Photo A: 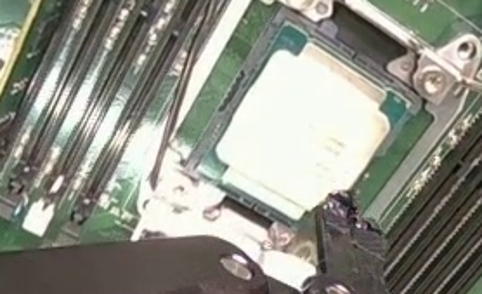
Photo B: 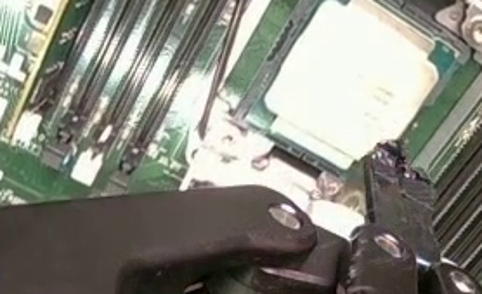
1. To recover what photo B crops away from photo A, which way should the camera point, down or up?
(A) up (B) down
A
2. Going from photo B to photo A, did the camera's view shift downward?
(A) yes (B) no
B
